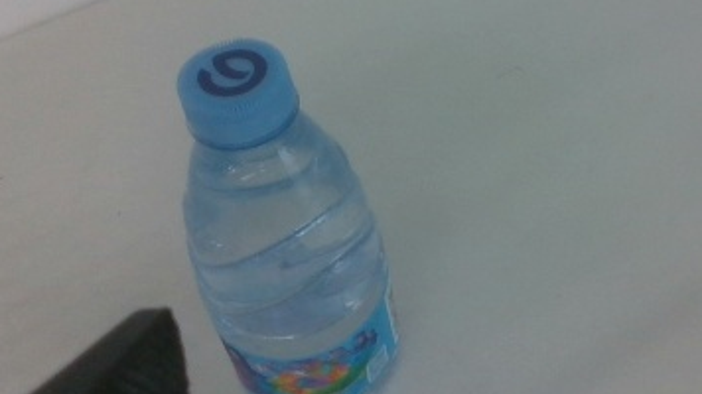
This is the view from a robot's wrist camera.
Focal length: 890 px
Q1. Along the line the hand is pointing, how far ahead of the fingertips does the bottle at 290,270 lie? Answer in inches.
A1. 5.7 in

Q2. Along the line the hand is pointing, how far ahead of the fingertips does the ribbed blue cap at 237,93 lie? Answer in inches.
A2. 5.3 in

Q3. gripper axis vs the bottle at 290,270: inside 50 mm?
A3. no

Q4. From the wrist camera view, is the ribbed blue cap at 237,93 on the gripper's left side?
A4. yes

